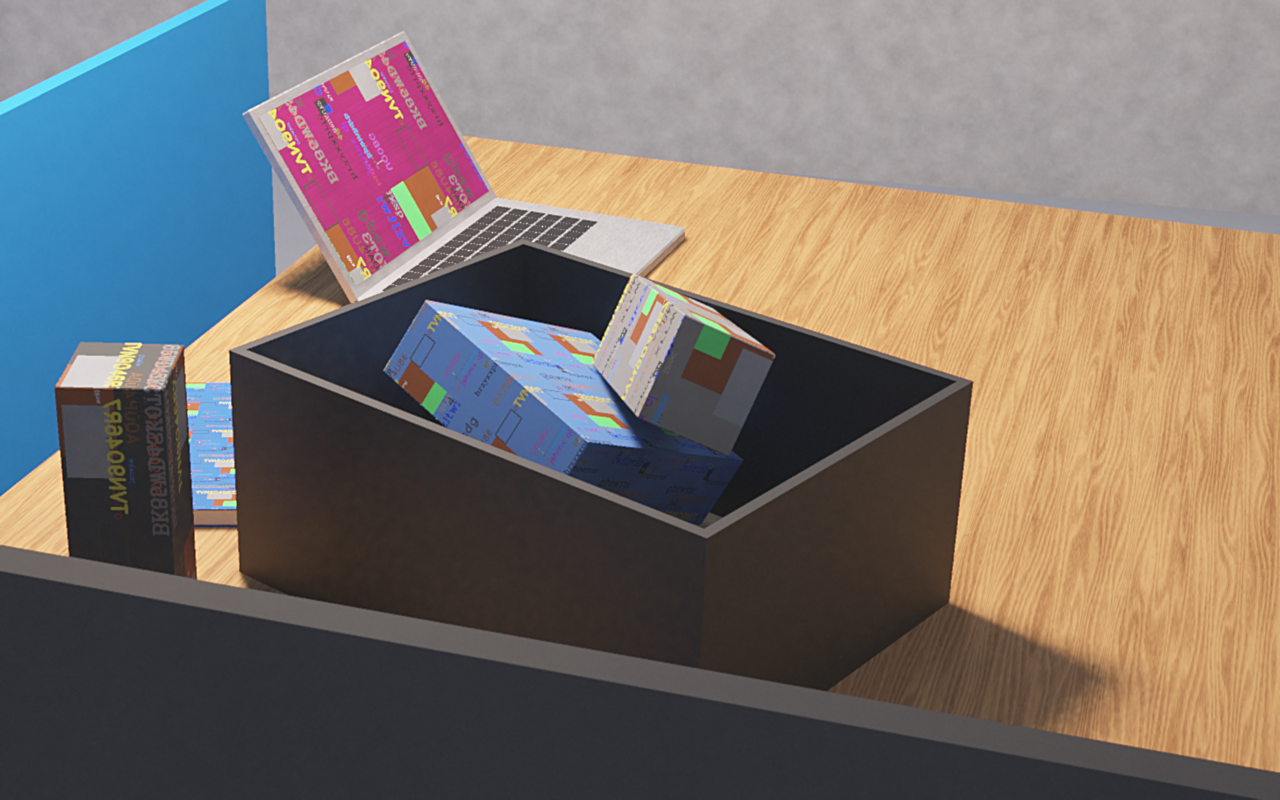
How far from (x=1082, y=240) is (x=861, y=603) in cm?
91.6

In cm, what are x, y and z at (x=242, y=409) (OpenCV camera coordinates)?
(-26.9, 0.6, 143.7)

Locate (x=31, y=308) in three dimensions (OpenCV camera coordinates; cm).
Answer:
(-58.7, -8.8, 205.0)

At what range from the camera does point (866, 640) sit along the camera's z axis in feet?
4.614

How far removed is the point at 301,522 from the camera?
56.50 inches

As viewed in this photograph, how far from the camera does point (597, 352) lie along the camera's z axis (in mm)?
1525

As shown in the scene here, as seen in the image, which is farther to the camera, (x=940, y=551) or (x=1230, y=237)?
(x=1230, y=237)

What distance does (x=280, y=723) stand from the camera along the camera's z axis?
862 millimetres

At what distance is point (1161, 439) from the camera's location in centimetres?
175.5

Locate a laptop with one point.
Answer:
(413, 181)

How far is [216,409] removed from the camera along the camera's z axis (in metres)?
1.707

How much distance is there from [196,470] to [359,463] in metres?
0.276

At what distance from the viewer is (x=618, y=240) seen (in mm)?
2109

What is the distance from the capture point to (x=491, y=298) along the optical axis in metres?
1.622

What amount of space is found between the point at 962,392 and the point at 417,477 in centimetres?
36.6

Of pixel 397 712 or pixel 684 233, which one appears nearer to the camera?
pixel 397 712

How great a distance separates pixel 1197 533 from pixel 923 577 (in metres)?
0.276

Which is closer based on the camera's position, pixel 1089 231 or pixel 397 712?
pixel 397 712
